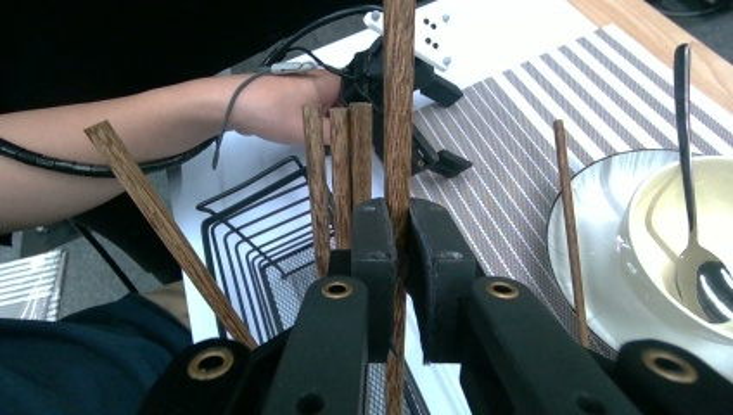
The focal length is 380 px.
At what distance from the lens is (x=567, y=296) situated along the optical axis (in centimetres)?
26.5

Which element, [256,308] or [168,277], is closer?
[256,308]

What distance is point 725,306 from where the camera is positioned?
238 mm

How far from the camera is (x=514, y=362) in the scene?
5.3 centimetres

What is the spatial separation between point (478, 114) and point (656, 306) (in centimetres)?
22.8

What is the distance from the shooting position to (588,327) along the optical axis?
10.44 inches

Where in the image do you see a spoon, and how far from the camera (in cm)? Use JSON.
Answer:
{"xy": [687, 168], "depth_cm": 24.5}

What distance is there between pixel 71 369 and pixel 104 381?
0.97 inches

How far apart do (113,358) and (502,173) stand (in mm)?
373

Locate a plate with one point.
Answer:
(580, 234)

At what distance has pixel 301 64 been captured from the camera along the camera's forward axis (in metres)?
0.330

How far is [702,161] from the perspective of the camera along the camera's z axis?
247 mm

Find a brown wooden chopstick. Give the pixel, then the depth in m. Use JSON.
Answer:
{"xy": [398, 104], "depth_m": 0.087}

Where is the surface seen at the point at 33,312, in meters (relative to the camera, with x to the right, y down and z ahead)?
(-0.976, 0.309, 1.097)

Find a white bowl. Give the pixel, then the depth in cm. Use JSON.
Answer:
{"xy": [657, 215], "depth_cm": 28.2}

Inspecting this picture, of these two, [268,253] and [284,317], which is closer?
[284,317]

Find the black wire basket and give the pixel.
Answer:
(260, 229)

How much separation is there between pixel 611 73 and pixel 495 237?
0.223 metres

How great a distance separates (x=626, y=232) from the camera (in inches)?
9.38

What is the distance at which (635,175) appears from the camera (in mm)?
311

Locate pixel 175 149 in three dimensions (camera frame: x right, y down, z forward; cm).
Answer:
(-16.8, -5.1, 33.2)
